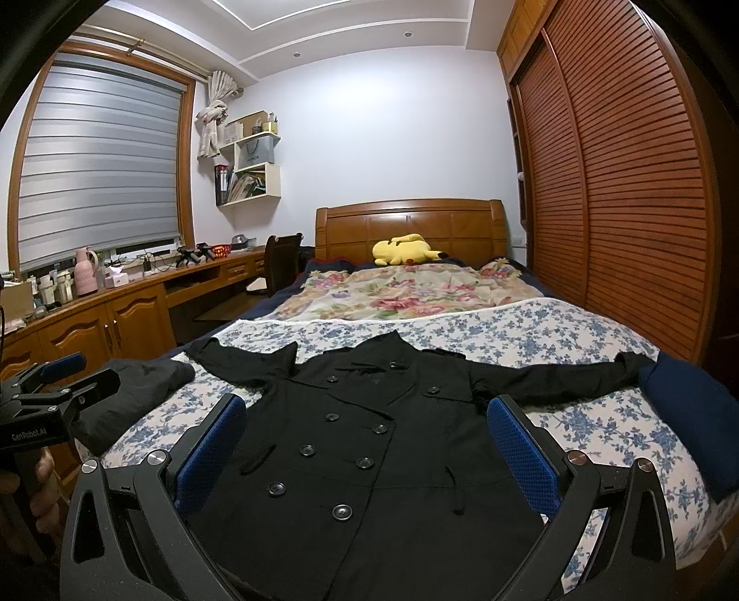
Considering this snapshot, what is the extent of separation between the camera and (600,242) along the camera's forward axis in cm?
77.1

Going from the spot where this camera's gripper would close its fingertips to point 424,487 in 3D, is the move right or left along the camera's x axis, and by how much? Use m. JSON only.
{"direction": "right", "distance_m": 0.068}

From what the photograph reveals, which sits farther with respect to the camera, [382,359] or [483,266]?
[483,266]

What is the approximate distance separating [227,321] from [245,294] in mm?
463

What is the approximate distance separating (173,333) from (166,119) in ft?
5.29

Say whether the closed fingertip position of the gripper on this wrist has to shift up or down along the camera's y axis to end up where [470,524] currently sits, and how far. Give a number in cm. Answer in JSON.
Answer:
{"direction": "down", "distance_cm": 18.3}

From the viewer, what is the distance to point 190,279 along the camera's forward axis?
1.43m

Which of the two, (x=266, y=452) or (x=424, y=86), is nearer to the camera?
(x=266, y=452)

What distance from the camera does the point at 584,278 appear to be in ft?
3.02

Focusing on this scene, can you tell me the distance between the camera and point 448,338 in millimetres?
760

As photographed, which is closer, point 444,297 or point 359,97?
point 444,297

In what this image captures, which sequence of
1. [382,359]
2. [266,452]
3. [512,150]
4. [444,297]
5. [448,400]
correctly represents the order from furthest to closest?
[512,150] → [444,297] → [382,359] → [448,400] → [266,452]

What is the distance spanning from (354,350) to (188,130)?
2.15 m

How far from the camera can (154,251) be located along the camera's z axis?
147.2cm

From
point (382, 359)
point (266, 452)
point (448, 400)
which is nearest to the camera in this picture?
point (266, 452)

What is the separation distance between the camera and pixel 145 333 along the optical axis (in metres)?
1.03

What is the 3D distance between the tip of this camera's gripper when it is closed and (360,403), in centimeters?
39.3

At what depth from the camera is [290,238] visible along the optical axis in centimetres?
163.4

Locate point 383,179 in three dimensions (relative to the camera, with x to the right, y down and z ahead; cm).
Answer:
(12.1, -101.2, 195.5)

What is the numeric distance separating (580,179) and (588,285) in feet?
1.45

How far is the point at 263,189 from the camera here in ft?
6.49

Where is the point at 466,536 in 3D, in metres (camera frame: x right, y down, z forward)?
(0.102, 0.224, 0.215)

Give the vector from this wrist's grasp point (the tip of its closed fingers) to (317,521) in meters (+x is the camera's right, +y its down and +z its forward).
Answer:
(-0.055, 0.186, 0.123)

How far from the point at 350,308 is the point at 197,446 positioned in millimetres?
1080

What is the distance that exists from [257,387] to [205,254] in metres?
1.52

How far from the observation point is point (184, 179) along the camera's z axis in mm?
1614

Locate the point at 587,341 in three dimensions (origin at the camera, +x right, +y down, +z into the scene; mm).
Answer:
(533, 61, 542)
